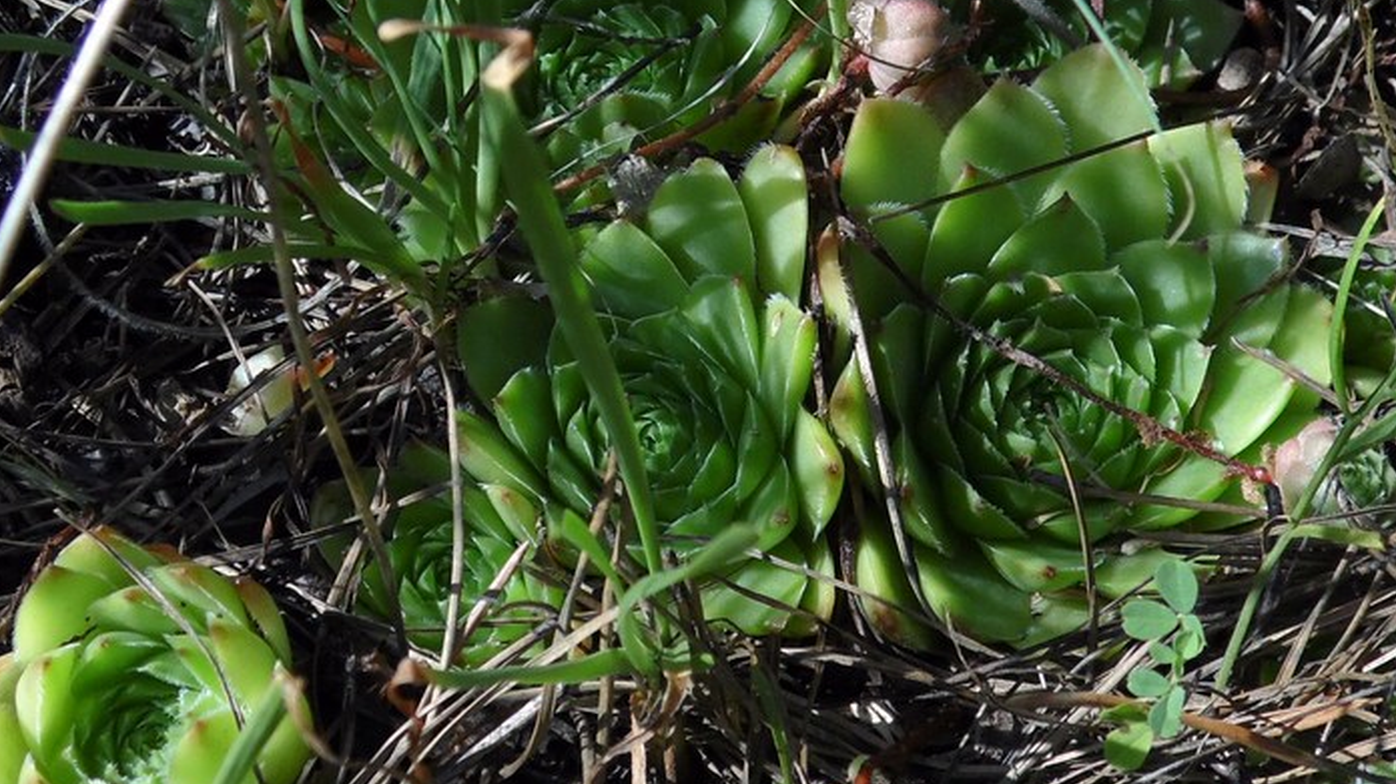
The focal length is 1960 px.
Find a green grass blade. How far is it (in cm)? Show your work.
Position in the image: (564, 287)
Edges: (492, 61), (660, 562)
Apparent size = √((660 - 492)² + (562 - 61)²) = 528 px
Actual size ≈ 6.3 cm
Distance = focal length · actual size / apparent size = 1960 · 6.3 / 528 = 23.4 cm
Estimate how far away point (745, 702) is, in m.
0.340
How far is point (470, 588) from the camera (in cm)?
34.8
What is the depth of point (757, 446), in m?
0.341
